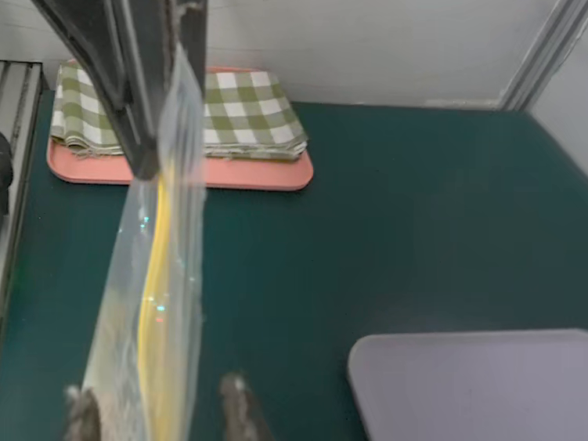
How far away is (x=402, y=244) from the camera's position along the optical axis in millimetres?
636

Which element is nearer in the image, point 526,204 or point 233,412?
point 233,412

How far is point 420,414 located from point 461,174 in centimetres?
34.4

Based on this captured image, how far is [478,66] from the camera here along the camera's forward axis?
85.4 cm

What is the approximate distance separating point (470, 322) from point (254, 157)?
263 millimetres

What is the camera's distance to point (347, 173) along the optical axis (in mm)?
693

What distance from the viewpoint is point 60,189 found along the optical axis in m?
0.53

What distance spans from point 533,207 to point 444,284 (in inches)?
8.12

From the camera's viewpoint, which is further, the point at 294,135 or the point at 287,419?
the point at 294,135

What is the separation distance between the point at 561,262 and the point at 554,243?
0.081ft

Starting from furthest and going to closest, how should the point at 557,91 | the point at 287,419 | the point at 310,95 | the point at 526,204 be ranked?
the point at 557,91 > the point at 310,95 > the point at 526,204 > the point at 287,419

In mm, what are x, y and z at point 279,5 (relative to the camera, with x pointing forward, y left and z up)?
(696, 19, 269)

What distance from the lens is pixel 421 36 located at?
0.79 meters

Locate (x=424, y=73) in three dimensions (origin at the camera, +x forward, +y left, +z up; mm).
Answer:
(836, -186, 209)

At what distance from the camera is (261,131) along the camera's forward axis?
663 millimetres

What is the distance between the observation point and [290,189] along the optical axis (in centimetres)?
63.6

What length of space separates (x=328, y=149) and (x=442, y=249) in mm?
171

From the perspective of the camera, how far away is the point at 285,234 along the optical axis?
59.0 centimetres

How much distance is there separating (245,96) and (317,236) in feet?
0.70

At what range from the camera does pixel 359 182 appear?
0.69 m

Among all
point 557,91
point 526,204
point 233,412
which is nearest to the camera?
point 233,412

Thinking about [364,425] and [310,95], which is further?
[310,95]

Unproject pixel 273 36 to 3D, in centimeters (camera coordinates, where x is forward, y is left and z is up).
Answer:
(72.4, 2.7, 23.9)
